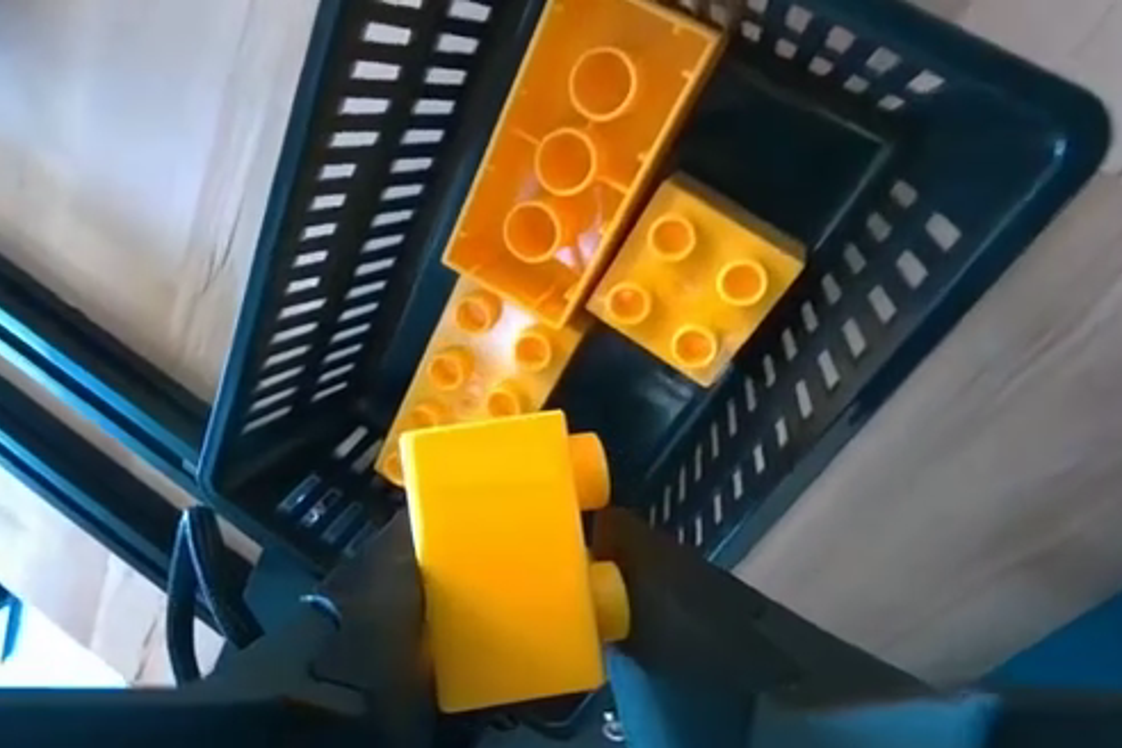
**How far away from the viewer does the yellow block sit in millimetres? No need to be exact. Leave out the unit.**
85

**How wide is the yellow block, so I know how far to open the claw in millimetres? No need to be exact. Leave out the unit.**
19

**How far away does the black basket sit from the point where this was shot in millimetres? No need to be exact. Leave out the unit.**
126

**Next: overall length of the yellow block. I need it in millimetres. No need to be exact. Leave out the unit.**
32

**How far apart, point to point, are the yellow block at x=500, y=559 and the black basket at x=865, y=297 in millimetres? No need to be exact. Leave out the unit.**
86

